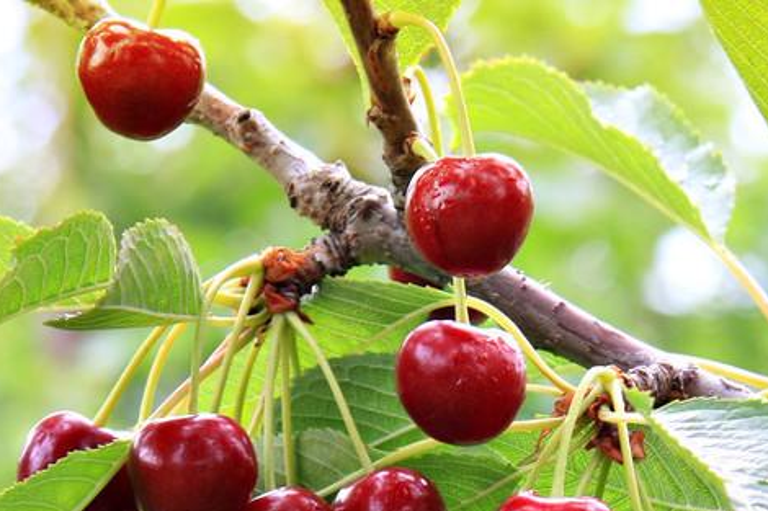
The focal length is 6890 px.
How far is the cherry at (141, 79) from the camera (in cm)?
114.2
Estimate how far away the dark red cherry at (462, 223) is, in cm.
112.7
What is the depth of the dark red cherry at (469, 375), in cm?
112.5
